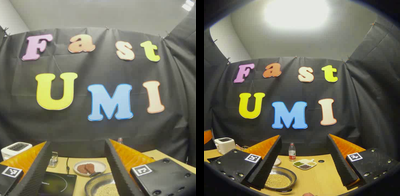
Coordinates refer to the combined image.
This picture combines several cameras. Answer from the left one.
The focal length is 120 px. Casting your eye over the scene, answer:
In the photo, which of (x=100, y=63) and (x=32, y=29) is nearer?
(x=100, y=63)

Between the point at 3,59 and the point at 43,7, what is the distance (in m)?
2.024

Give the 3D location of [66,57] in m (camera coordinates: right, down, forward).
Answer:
(-0.284, -0.435, 0.967)

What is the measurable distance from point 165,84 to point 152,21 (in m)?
2.112

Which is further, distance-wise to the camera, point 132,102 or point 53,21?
point 53,21

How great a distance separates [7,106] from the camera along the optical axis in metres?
0.768

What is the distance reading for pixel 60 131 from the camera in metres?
0.836

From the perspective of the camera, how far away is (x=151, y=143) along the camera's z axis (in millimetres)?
892

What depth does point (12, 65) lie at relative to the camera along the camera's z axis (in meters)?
0.855

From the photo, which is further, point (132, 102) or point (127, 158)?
point (132, 102)

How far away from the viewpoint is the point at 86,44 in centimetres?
103.1

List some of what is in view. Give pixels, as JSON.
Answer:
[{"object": "induction cooktop", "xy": [54, 190]}]

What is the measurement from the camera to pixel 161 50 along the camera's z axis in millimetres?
1154

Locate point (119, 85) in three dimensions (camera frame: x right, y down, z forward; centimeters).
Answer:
(19.4, -12.1, 98.8)

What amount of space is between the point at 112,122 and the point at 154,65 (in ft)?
2.688

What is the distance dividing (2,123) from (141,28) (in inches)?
130.09

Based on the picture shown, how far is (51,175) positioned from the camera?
0.437 meters

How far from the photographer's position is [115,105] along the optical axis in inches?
37.37
